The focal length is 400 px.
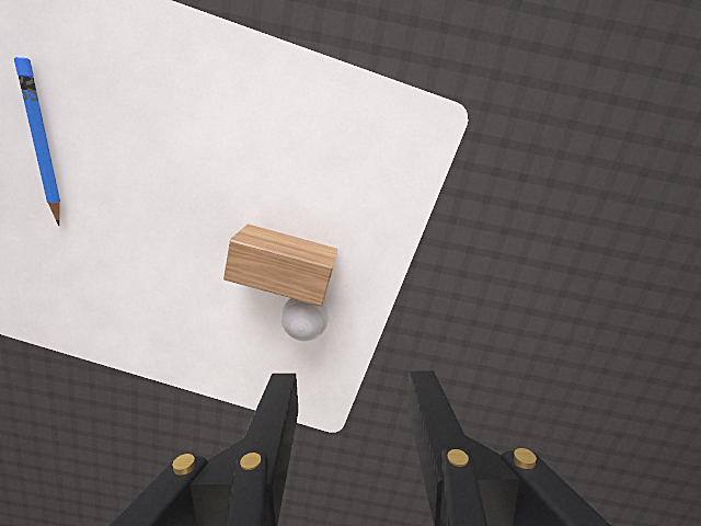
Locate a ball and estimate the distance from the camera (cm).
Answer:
[303, 319], 31.1 cm

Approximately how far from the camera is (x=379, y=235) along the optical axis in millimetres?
323

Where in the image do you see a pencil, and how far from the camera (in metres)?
(38,134), 0.302 metres

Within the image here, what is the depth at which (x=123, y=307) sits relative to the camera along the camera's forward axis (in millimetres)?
360

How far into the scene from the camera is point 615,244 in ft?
1.041

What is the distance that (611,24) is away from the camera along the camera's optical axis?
0.265m

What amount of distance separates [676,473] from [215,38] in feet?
1.867

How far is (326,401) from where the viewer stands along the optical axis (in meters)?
0.385

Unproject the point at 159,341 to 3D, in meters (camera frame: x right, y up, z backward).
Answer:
(-0.179, -0.073, -0.371)

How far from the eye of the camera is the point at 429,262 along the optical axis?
0.331m

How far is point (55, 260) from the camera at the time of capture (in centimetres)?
34.8

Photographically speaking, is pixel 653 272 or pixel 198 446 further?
pixel 198 446

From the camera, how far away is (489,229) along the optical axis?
31.8 centimetres

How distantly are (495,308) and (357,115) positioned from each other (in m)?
0.197

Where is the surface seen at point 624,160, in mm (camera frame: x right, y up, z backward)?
(204, 76, -295)

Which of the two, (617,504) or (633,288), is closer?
(633,288)

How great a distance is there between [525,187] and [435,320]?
131 mm

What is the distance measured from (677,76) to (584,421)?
29.9cm

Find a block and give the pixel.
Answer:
(279,264)

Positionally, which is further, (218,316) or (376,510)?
(376,510)
